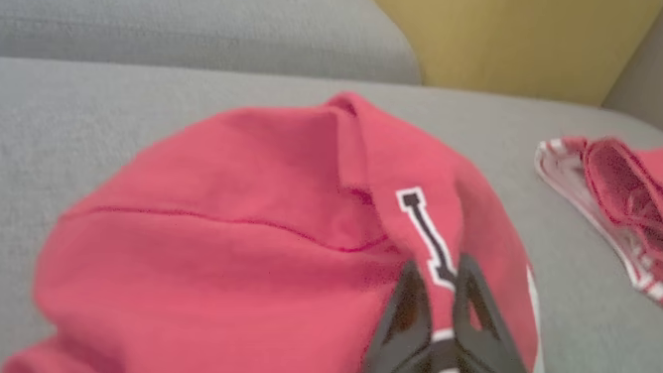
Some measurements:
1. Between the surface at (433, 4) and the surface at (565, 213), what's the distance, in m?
0.457 meters.
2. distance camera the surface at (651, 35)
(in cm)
67.7 centimeters.
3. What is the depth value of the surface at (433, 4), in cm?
68.2 centimeters.
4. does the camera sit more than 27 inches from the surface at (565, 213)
No.
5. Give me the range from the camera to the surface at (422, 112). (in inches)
15.7 inches.
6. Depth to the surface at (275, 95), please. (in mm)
363 millimeters.
